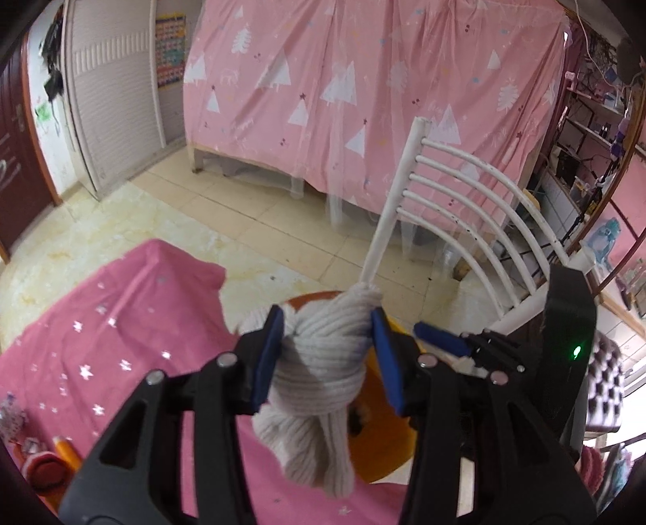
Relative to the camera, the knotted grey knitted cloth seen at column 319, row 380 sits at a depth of 0.092 metres.
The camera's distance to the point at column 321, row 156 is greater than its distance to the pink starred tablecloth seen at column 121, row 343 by 1.021 metres.
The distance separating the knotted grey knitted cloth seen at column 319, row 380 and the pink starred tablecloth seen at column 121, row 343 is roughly 0.183 metres.
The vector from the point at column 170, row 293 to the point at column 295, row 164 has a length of 1.169 metres.
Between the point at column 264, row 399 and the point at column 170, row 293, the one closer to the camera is the point at column 264, row 399.
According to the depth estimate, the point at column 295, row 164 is 1.241 metres from the camera.
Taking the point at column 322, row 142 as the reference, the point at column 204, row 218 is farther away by 0.205 metres.
